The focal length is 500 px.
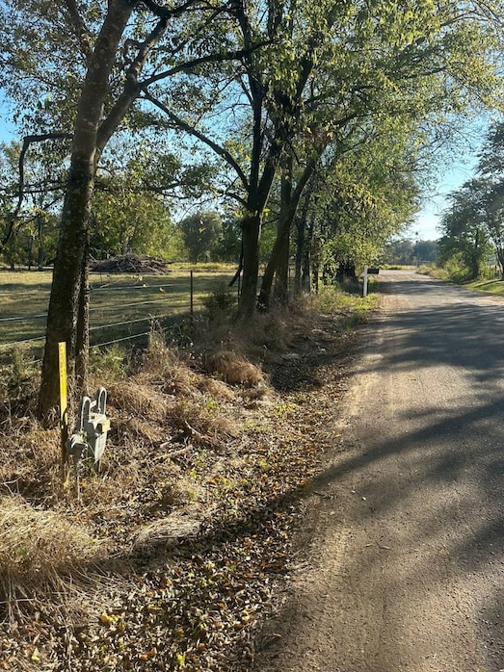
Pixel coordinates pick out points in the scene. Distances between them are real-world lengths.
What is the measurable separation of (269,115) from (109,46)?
6.79m

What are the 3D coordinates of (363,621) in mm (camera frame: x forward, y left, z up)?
(3008, -652, -1665)

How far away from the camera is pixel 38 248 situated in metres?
7.82

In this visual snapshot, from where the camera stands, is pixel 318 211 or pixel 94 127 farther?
pixel 318 211

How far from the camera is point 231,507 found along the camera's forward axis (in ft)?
14.5

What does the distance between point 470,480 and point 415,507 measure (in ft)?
2.57

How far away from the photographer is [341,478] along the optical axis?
4.96 meters

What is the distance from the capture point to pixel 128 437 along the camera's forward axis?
17.1 ft

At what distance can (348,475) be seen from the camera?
5.00m

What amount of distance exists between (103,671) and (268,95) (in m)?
9.41

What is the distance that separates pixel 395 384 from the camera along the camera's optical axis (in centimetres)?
826

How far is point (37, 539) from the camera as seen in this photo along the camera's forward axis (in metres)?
3.20

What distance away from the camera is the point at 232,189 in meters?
11.4

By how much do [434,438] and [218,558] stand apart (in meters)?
3.16

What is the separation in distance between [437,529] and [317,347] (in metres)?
8.14

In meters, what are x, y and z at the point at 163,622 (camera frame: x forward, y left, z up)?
(3.04, 0.53, -1.70)

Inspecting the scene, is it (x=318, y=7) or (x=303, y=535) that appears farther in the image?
(x=318, y=7)

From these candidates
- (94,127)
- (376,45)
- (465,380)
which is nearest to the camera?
(94,127)

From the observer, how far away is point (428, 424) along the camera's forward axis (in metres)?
6.29

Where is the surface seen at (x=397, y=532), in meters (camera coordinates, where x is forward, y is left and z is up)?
(3.91, -1.11, -1.50)

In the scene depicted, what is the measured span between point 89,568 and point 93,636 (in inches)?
19.5

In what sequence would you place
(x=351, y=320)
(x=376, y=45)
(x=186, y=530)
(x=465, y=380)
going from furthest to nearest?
1. (x=351, y=320)
2. (x=376, y=45)
3. (x=465, y=380)
4. (x=186, y=530)
